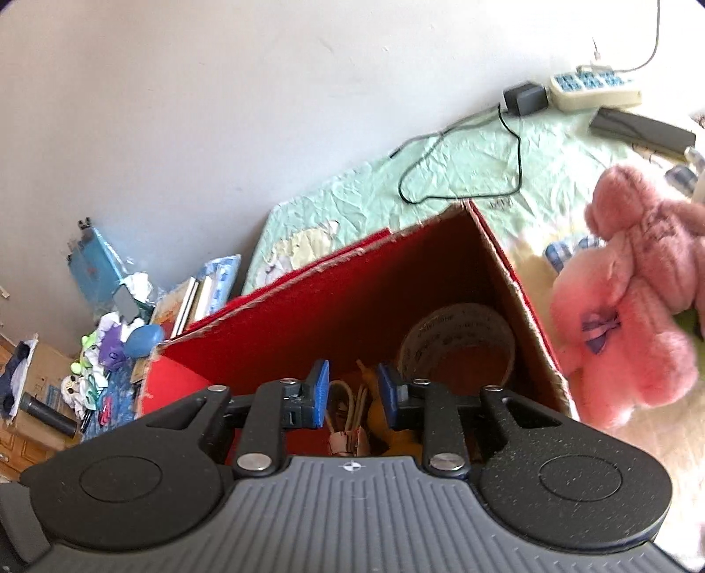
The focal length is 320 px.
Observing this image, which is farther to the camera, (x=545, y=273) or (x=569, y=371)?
(x=545, y=273)

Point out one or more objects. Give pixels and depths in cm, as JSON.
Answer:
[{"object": "pink plush toy", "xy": [630, 300], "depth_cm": 11.7}]

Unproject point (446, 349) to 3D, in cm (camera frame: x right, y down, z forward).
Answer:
(6.7, 4.7, 22.7)

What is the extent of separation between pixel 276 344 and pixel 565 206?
0.283 m

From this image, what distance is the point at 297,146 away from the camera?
0.491 m

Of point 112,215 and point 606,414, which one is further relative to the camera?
point 112,215

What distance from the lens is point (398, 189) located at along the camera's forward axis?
16.31 inches

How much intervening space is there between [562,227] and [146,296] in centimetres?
75.0

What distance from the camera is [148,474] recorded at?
0.146ft

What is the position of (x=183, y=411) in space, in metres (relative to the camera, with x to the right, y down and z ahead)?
(-0.042, 0.032, 0.070)

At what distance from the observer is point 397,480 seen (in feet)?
0.167

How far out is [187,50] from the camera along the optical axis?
35.8 centimetres

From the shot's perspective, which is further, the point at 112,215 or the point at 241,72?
the point at 112,215

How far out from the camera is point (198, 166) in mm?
506

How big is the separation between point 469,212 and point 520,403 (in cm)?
10.8

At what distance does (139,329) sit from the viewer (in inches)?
18.17

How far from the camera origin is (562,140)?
311 mm

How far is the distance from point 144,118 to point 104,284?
0.392m
